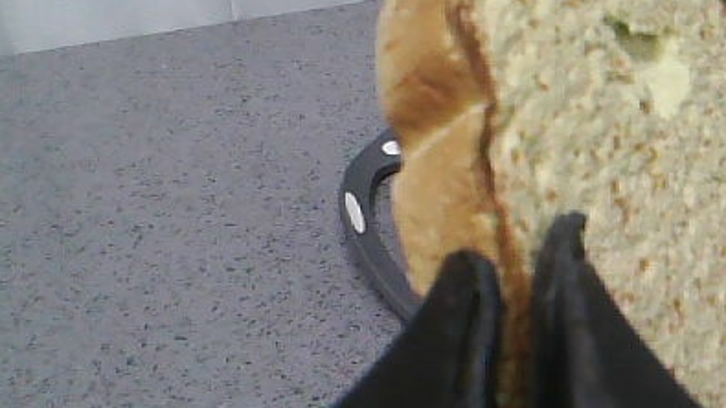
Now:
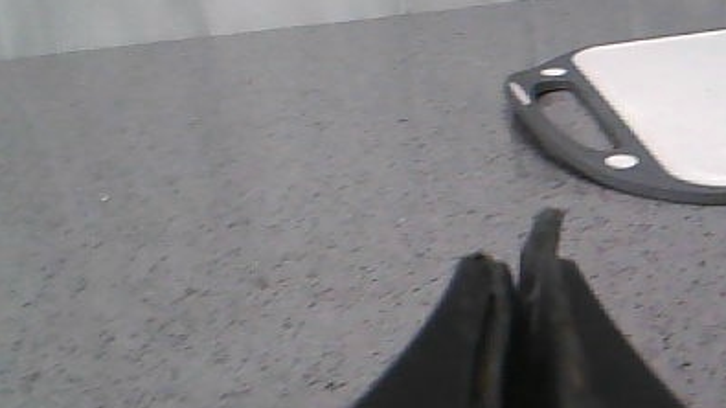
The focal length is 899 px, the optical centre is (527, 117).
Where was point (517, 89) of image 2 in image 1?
[351, 204]
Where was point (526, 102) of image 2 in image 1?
[360, 227]
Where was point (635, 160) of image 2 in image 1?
hidden
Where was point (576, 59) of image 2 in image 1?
hidden
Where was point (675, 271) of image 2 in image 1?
out of view
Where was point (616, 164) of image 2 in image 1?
hidden
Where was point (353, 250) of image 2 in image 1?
out of view
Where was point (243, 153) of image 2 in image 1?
[50, 280]
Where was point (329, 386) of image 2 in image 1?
out of view
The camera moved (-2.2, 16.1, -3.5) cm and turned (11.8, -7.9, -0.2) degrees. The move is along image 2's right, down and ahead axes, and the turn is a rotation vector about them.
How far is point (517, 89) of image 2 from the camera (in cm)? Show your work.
In image 1: (351, 204)
Lens distortion: small
Corrected for the turn = (351, 204) rotated by (-11.8, 7.9, 0.2) degrees = (472, 394)
Disparity in y = 394 - 89 = 305 px
Pixels from centre = 394 - 117 = 277 px
Depth = (focal length · move down - pixels from centre · move ahead) / disparity = (899 · 16.1 - 277 · (-3.5)) / 305 = (14473.9 - (-969.5)) / 305 = 15443.4 / 305 = 50.6 cm
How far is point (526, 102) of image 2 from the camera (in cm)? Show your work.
In image 1: (360, 227)
Lens distortion: small
Corrected for the turn = (360, 227) rotated by (-11.8, 7.9, 0.2) degrees = (481, 419)
Disparity in y = 419 - 102 = 317 px
Pixels from centre = 419 - 117 = 302 px
Depth = (focal length · move down - pixels from centre · move ahead) / disparity = (899 · 16.1 - 302 · (-3.5)) / 317 = (14473.9 - (-1057)) / 317 = 15530.9 / 317 = 49.0 cm
